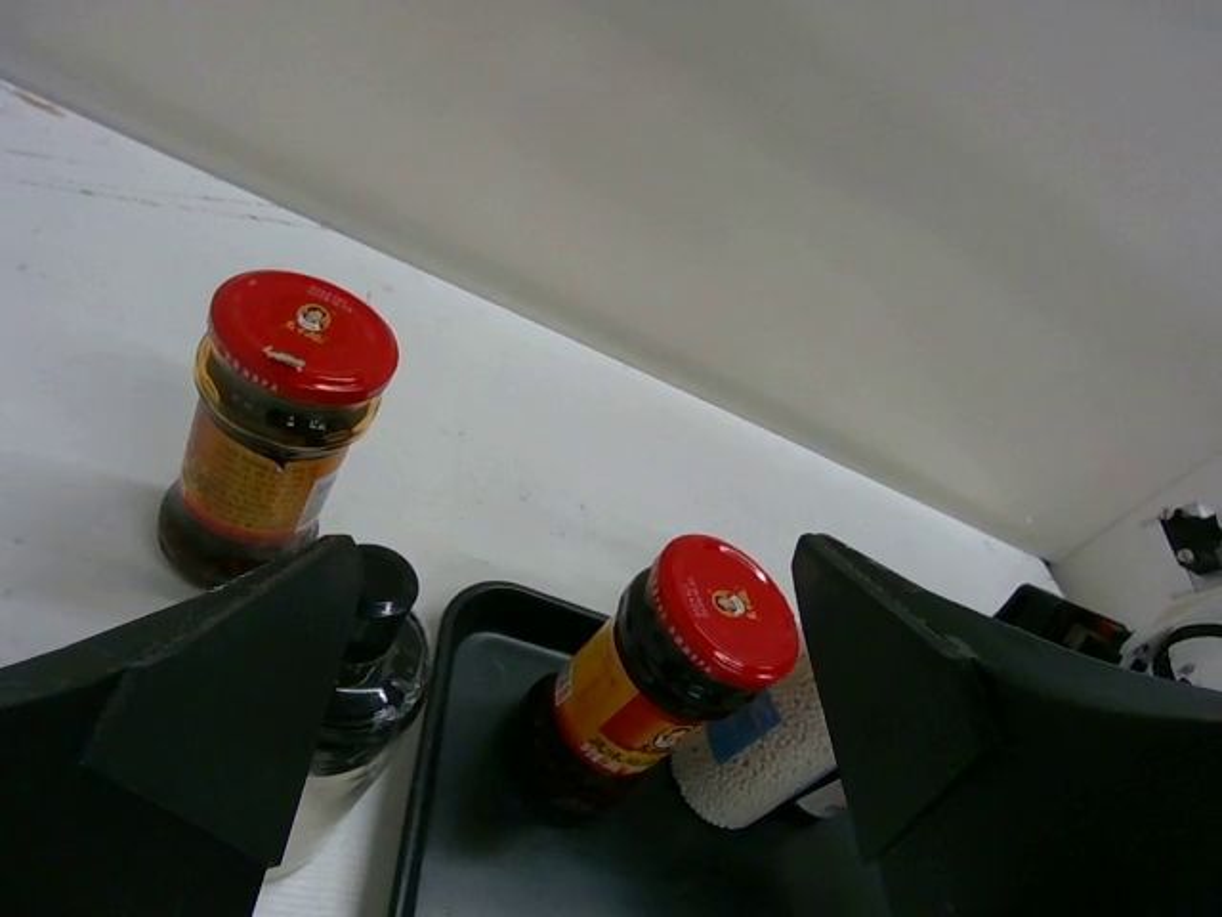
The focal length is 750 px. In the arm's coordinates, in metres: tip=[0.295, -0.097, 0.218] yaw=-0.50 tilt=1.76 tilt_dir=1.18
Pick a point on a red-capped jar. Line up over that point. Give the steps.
Red-capped jar: pixel (294, 358)
Where the gripper would land: (283, 912)
Offset right in the image ≈ -0.073 m
Offset up in the image ≈ 0.108 m
Image right, in the arm's axes = (cos(yaw), sin(yaw)) = (cos(-0.50), sin(-0.50)) = (0.878, -0.479)
Image up, in the arm's axes = (-sin(yaw), cos(yaw)) = (0.479, 0.878)
Move = offset right × image right + offset up × image up = -0.073 × (0.878, -0.479) + 0.108 × (0.479, 0.878) = (-0.012, 0.130) m
New position = tip + move = (0.295, -0.097) + (-0.012, 0.130) = (0.283, 0.033) m
Distance to move = √((-0.012)² + 0.130²) = 0.131 m
Already lined up (within 0.02 m)? 0.131 ≥ 0.02, so no
